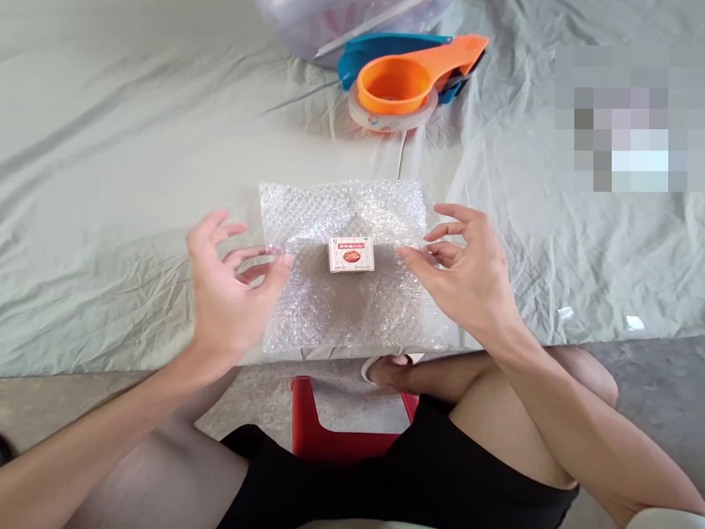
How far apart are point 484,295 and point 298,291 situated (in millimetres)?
171

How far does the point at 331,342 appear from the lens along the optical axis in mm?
254

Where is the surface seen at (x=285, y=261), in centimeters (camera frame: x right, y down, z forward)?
(-6.3, -0.4, 21.0)

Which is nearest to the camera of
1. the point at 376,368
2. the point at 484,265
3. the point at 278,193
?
the point at 484,265

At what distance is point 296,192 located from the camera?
276 millimetres

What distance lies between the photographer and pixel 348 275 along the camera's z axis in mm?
272

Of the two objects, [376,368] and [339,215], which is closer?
[339,215]

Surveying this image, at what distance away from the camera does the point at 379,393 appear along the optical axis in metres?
0.756

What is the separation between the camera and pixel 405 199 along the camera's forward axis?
0.274m

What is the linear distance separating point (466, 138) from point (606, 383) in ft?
1.356

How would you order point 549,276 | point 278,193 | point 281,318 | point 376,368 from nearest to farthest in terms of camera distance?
point 281,318, point 278,193, point 549,276, point 376,368

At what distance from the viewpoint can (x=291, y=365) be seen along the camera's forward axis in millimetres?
721

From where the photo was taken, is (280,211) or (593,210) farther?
(593,210)

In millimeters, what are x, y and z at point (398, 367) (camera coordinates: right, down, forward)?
(106, 333, 580)

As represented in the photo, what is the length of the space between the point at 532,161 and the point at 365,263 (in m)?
0.290

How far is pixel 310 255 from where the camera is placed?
0.261 metres

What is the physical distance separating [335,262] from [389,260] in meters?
0.074

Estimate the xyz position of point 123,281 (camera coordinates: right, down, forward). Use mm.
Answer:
(-268, 26, 238)

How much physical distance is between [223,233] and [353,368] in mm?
729

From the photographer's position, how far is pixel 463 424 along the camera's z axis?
355 millimetres

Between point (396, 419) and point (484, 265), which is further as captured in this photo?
point (396, 419)

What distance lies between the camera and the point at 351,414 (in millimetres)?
732

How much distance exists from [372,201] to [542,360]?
24.1 cm
